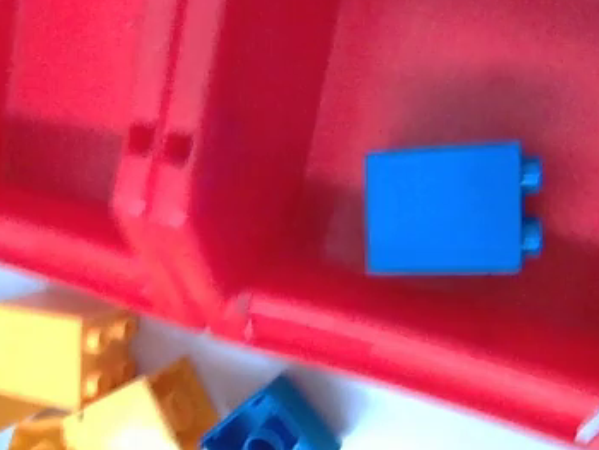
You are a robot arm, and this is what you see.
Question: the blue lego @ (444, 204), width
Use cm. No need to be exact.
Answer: That'd be about 4 centimeters.

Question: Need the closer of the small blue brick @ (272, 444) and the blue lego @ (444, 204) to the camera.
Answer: The blue lego is in front.

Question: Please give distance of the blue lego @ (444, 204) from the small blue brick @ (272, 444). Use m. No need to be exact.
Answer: Approximately 0.09 meters.

